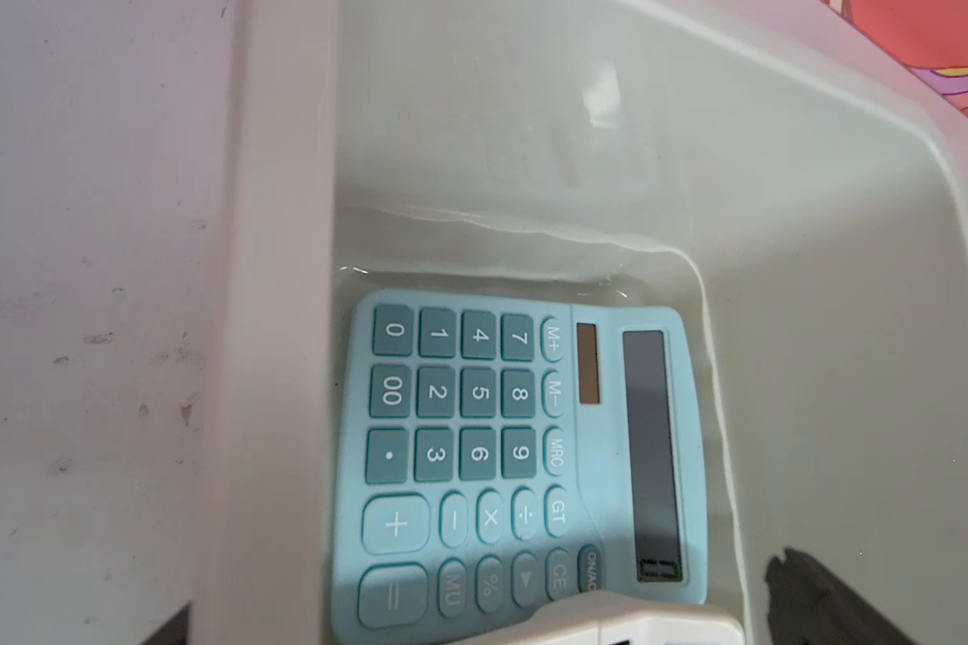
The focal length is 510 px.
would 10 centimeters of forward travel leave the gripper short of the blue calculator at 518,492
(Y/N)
N.
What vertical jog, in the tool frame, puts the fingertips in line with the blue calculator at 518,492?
Down 5.6 centimeters.
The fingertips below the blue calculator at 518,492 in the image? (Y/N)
Y.
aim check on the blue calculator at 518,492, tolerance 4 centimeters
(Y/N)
N.
